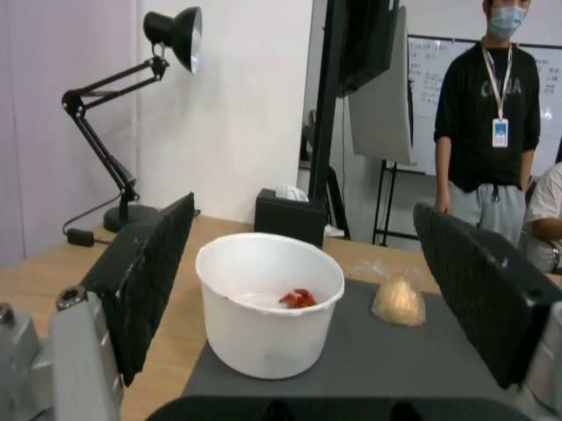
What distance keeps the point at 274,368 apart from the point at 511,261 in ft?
1.128

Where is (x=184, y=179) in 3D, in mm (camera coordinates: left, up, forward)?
(323, 74, 951)

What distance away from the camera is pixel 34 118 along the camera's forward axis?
36.83 inches

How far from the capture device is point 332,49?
961mm

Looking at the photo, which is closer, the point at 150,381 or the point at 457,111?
the point at 150,381

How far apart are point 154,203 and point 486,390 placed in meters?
0.948

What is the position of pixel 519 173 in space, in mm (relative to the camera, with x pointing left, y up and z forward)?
(-1325, 147, 1562)

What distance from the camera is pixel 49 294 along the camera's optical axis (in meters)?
0.499

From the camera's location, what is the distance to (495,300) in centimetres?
8.7

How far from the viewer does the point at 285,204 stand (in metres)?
0.802

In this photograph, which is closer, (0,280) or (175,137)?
(0,280)

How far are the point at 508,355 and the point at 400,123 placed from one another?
1.836m

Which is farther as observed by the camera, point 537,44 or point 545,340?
point 537,44

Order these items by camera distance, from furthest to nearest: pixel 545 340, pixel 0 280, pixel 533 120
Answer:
pixel 533 120 → pixel 0 280 → pixel 545 340

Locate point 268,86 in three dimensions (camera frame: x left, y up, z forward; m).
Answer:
(0.037, 0.285, 0.878)

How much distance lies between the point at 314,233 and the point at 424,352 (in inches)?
15.19

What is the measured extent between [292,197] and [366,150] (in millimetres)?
1340

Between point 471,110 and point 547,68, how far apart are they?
176.9 centimetres

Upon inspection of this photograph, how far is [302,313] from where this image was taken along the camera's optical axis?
14.11 inches

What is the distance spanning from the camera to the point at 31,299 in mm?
484

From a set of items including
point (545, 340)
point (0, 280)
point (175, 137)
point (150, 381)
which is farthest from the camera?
point (175, 137)

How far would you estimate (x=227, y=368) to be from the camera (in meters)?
0.407

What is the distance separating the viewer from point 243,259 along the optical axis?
541mm
